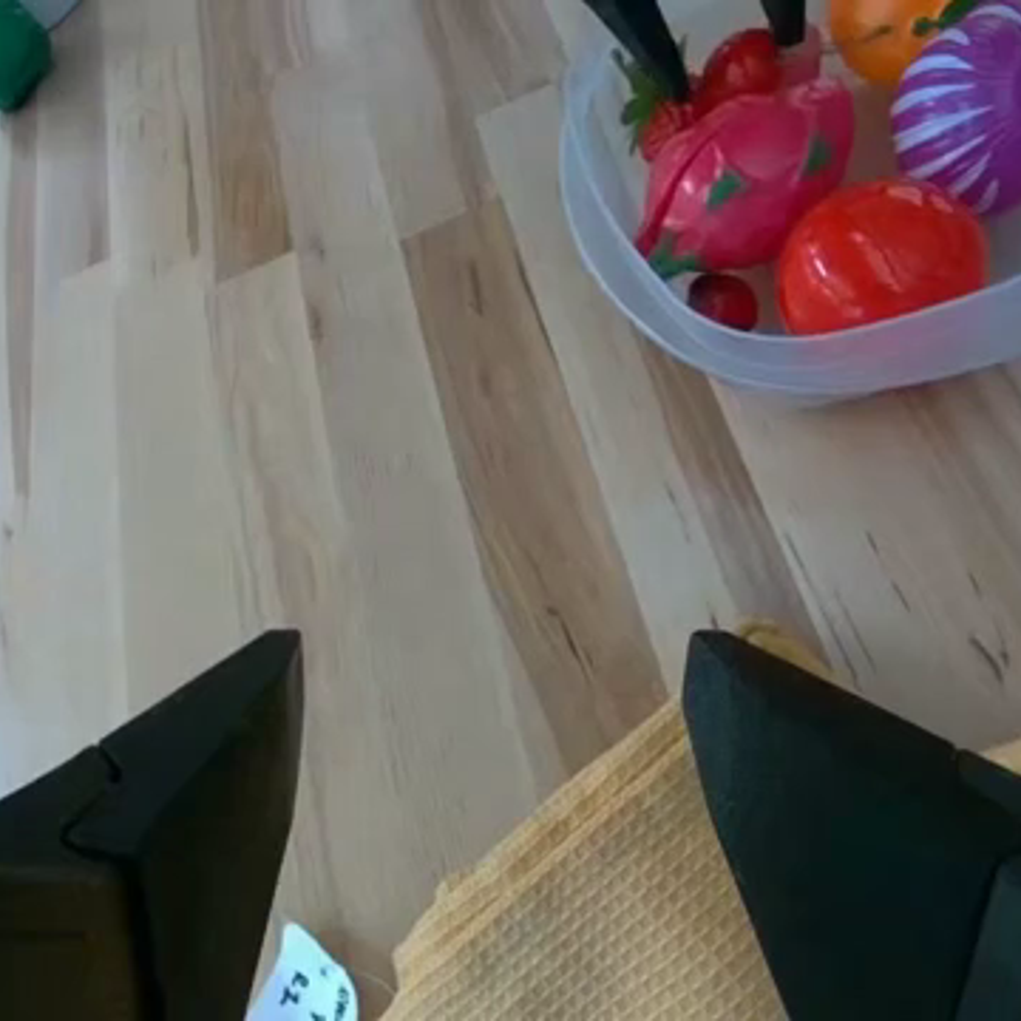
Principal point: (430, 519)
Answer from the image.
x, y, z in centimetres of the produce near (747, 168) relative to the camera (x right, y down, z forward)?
(9.6, -10.6, 27.6)
